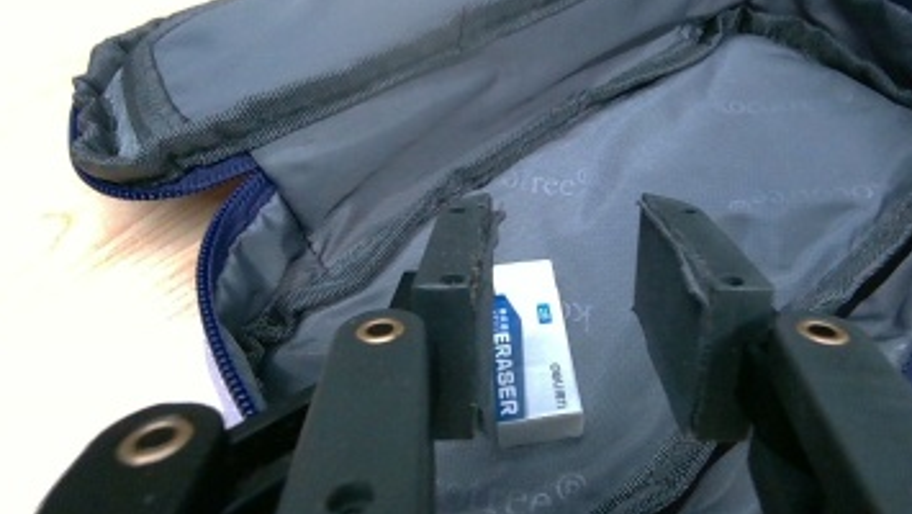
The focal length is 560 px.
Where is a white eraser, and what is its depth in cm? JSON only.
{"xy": [535, 353], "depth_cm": 12.7}
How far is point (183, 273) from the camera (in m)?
0.154
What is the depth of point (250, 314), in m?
0.129
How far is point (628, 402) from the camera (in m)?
0.132
